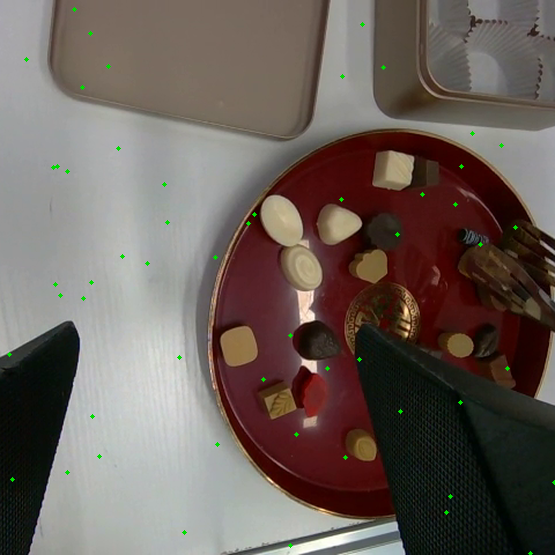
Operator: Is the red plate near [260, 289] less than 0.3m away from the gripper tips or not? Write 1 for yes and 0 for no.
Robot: 1
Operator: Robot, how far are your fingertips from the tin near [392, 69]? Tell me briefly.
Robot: Something like 0.282m.
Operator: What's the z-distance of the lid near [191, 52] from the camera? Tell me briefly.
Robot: Roughly 0.317m.
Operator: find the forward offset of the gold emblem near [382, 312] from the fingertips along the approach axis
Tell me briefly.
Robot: Around 0.131m to go.
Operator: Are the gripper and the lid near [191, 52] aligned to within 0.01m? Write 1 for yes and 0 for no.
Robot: 0
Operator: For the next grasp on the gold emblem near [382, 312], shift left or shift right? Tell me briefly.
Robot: Pretty sure it's right.
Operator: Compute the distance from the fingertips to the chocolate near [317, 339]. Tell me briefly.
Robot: Close to 0.203m.
